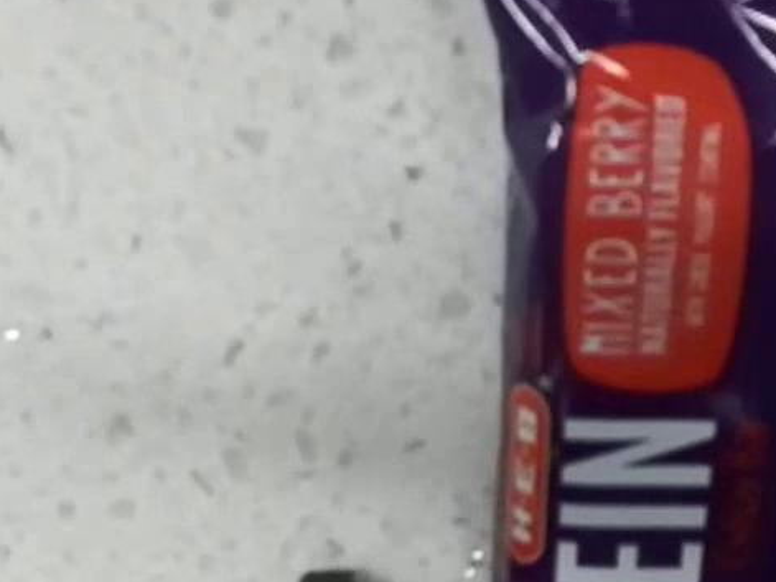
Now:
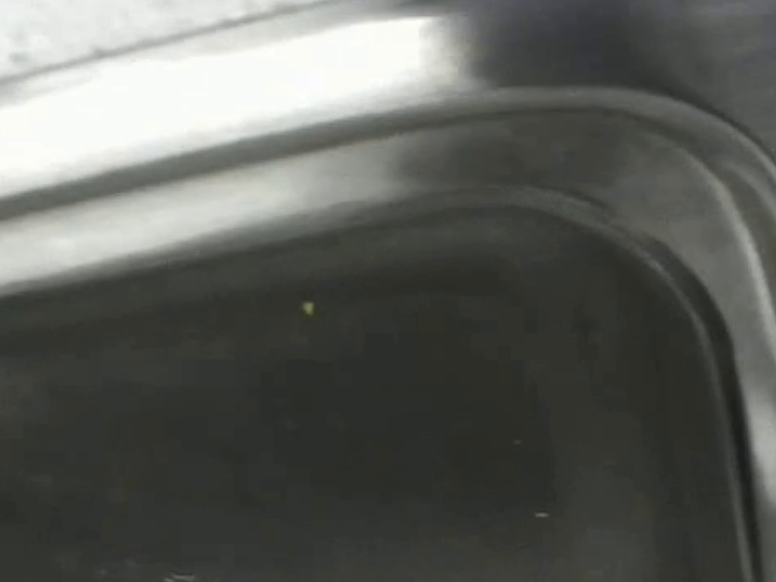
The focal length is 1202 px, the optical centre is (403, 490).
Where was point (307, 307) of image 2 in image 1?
out of view
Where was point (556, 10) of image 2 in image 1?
out of view
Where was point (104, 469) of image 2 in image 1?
out of view
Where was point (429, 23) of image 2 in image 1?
out of view
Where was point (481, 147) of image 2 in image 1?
out of view
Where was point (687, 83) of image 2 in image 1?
out of view
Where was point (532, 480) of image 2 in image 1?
out of view
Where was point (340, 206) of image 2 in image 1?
out of view
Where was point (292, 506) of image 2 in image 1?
out of view
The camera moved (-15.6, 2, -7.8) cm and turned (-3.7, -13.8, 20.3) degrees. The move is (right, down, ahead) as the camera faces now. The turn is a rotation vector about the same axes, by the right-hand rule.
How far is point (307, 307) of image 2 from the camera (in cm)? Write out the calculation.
Same point in image 1: out of view, so can't triangulate
Estimated depth ≈ 38.0 cm
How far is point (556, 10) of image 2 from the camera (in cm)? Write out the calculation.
Same point in image 1: out of view, so can't triangulate
Estimated depth ≈ 21.2 cm
